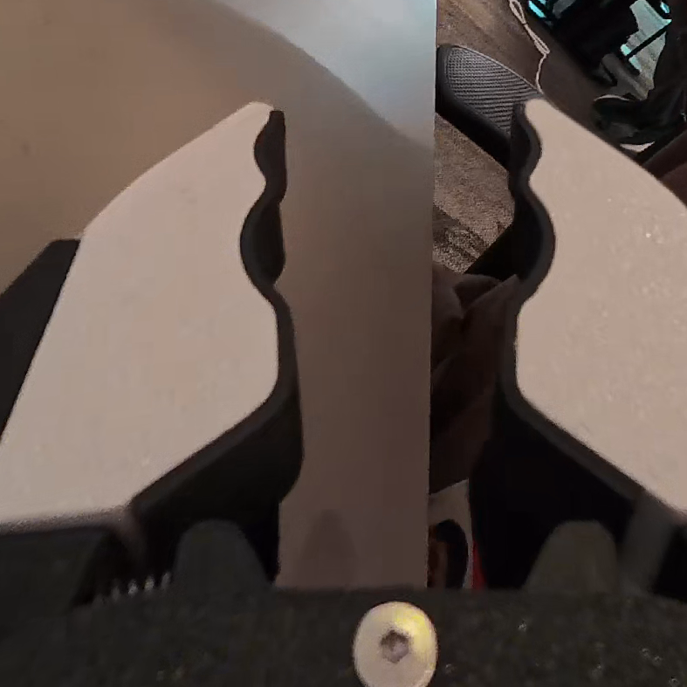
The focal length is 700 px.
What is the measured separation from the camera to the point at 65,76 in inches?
8.36

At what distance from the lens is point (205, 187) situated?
0.10 metres

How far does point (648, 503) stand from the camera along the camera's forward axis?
6.6 cm

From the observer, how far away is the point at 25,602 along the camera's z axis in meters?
0.07

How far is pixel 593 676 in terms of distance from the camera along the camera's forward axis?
54 millimetres

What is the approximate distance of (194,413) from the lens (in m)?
0.07

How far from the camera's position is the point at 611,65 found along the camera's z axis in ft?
10.54

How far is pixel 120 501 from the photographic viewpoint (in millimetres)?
70

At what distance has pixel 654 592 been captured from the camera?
0.07 m
